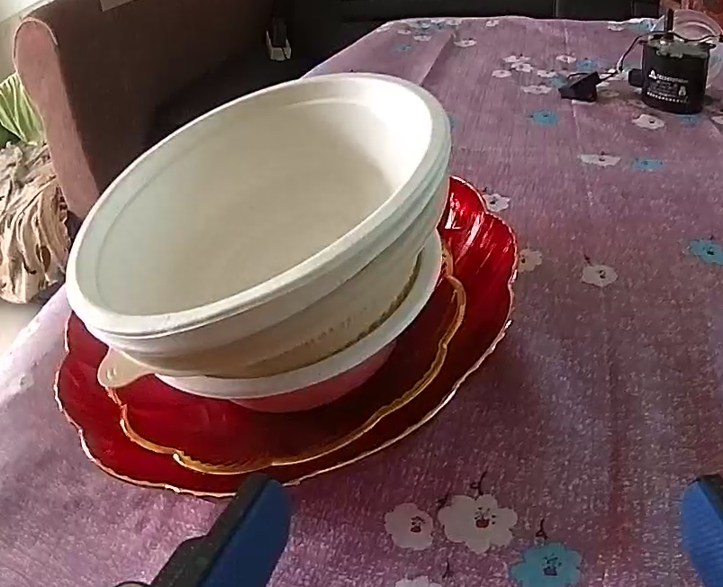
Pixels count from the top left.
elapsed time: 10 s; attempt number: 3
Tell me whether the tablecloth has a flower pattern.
Yes, it does
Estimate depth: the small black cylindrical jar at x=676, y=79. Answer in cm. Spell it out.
Thirty-eight centimetres.
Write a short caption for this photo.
Bowls stacked on red plates
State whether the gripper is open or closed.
The gripper is open.
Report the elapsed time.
10 s
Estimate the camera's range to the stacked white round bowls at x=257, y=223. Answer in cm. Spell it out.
Twenty-five centimetres.
